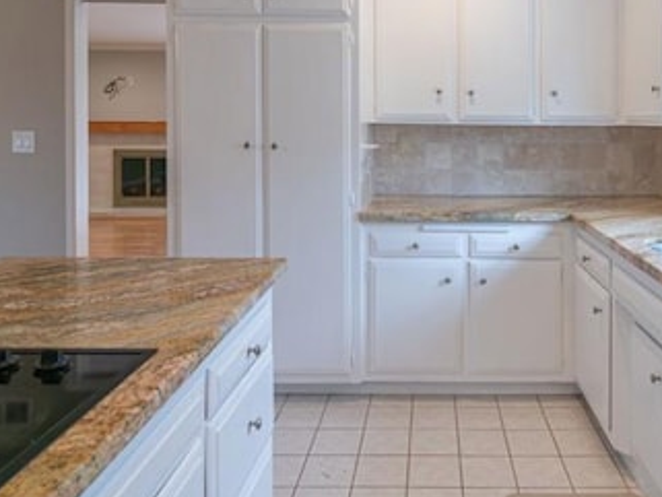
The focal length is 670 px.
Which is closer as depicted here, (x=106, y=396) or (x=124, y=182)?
(x=106, y=396)

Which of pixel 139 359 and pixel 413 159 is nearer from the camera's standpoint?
pixel 139 359

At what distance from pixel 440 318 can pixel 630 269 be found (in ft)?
3.81

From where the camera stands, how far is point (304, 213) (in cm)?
321

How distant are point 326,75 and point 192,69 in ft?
2.04

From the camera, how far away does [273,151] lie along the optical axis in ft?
10.4

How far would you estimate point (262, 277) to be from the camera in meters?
1.85

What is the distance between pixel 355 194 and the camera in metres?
3.19

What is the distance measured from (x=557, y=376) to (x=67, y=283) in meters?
2.30

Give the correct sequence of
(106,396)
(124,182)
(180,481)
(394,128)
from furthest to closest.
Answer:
1. (124,182)
2. (394,128)
3. (180,481)
4. (106,396)

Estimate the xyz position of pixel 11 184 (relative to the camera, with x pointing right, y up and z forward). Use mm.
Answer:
(-1781, 380, 4068)

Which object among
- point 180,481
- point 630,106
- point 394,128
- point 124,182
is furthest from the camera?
point 124,182

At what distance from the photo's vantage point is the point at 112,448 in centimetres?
95

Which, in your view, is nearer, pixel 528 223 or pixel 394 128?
pixel 528 223

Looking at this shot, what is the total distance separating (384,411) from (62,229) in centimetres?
213

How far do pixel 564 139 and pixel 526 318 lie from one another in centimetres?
110

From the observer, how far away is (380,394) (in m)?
3.38

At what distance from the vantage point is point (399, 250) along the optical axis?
126 inches

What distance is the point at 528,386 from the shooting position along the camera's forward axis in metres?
3.28

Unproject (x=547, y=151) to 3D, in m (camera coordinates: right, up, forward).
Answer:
(1.22, 0.54, 3.61)

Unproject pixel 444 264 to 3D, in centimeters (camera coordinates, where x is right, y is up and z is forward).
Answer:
(55, -8, 319)

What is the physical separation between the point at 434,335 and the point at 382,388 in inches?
15.2

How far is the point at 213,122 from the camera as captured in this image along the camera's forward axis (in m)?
3.20
